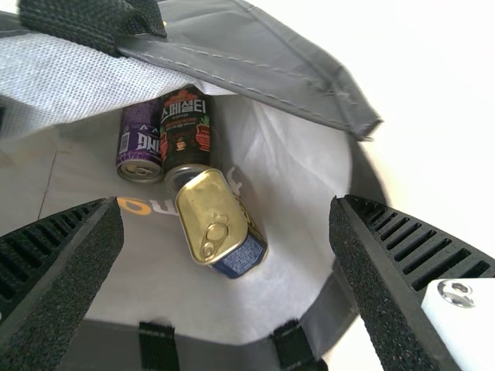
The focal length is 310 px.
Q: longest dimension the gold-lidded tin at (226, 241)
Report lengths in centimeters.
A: 10.5 centimeters
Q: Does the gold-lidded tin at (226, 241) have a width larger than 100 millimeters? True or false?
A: false
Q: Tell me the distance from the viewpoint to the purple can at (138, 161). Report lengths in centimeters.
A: 35.4 centimeters
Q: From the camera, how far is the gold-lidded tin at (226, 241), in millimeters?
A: 278 millimeters
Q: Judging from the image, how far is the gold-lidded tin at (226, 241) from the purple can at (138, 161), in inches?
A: 6.1 inches
